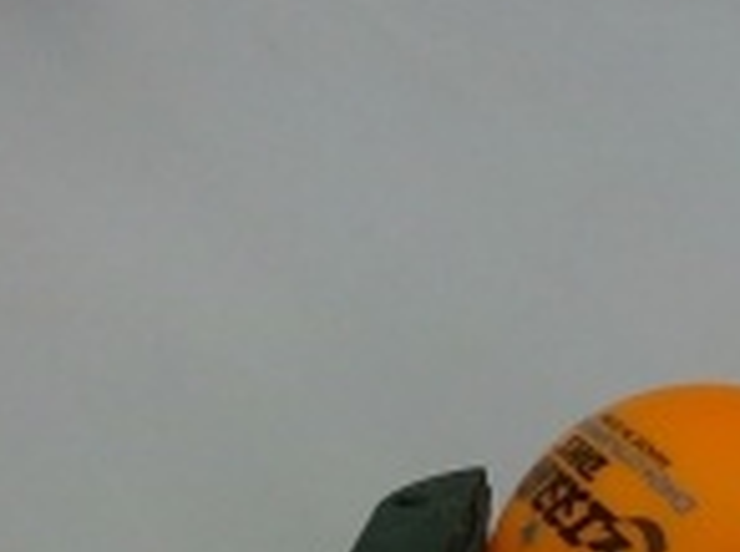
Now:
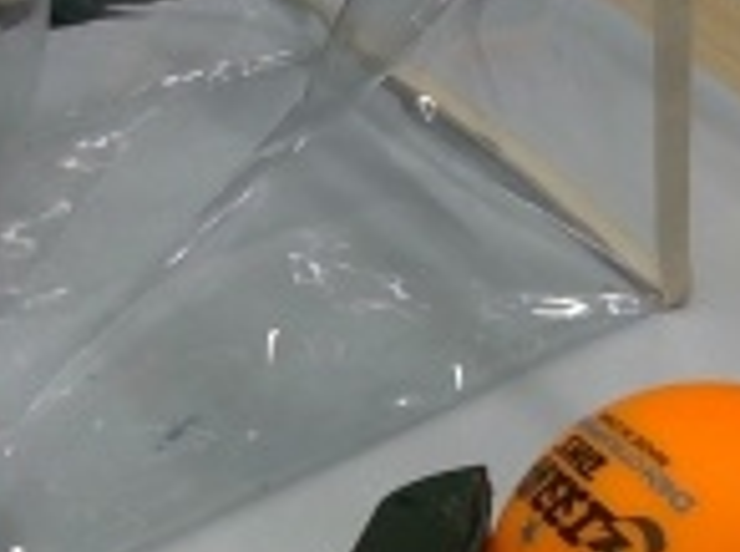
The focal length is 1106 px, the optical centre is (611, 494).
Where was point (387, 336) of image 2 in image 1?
out of view
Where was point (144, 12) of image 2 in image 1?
out of view
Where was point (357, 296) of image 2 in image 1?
out of view
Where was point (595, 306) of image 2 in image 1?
out of view
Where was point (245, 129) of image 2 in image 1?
out of view
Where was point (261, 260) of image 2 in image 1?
out of view
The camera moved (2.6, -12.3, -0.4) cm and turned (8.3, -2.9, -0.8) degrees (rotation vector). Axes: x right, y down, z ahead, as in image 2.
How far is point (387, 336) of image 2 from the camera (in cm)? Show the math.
Same point in image 1: out of view, so can't triangulate
Depth by eye ~ 34.4 cm
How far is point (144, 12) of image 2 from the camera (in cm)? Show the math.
Same point in image 1: out of view, so can't triangulate
Depth by eye ~ 45.0 cm
